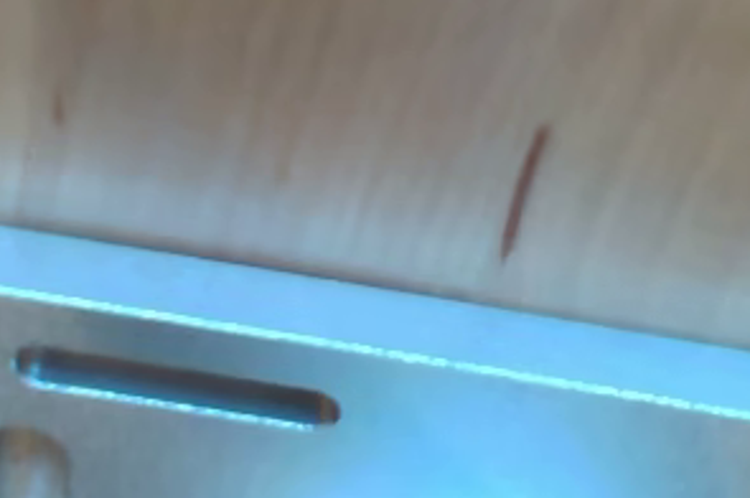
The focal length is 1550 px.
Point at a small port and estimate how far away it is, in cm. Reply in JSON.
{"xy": [49, 369], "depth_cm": 15.5}
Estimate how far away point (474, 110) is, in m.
0.138
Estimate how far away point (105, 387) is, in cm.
15.6
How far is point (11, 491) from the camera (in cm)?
16.9
